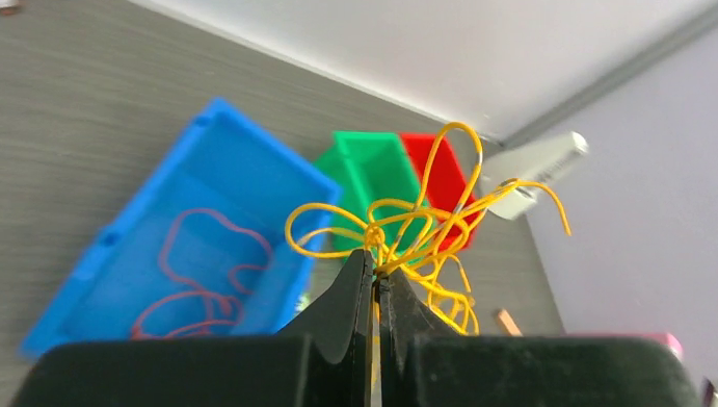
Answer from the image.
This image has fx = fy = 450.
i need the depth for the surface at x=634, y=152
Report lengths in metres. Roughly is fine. About 0.84m
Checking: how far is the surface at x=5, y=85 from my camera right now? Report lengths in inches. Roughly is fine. About 17in
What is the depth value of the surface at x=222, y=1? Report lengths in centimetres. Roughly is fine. About 60cm
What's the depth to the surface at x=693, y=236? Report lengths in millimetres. About 742mm
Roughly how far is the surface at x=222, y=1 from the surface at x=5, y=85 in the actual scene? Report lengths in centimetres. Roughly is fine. About 28cm
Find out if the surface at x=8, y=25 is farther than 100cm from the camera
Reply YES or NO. NO
